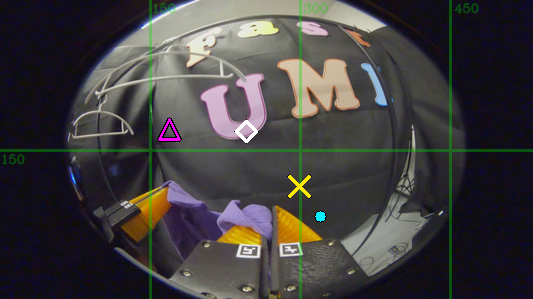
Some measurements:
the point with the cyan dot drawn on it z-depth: 21.8 in
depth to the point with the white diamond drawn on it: 21.3 in
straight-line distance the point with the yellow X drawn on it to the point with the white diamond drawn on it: 13.4 in
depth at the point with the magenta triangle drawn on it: 20.4 in
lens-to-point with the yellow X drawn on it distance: 21.4 in
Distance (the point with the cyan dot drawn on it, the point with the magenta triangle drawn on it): 35.0 in
